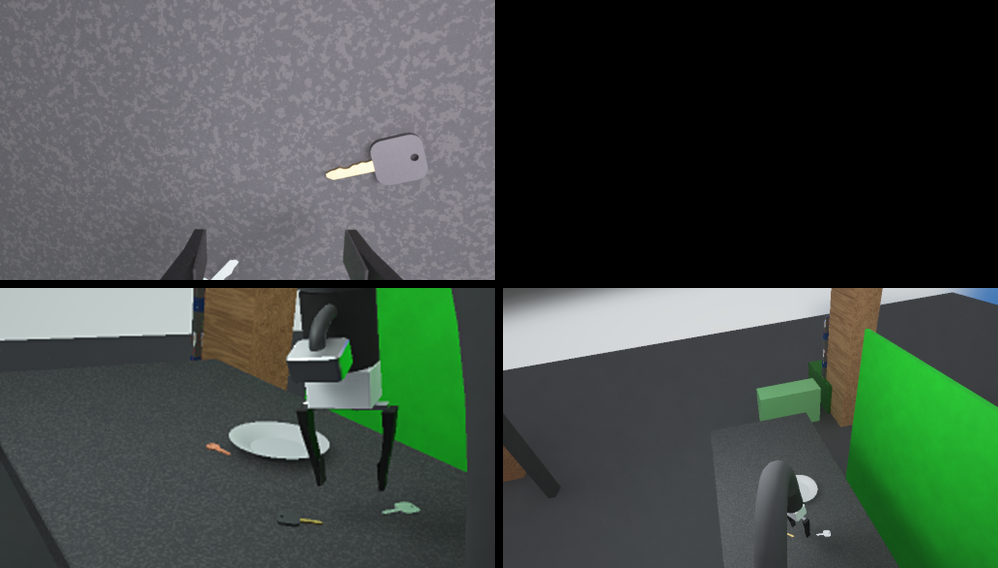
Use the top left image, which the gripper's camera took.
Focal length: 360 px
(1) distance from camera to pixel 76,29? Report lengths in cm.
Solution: Depth: 20.1 cm.
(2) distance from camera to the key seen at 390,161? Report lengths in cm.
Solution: Depth: 18.5 cm.
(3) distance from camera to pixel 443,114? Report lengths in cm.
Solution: Depth: 17.6 cm.
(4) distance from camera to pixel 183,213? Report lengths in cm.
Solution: Depth: 22.7 cm.
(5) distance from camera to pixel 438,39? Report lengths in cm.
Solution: Depth: 16.6 cm.
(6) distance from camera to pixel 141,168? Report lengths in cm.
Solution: Depth: 22.2 cm.
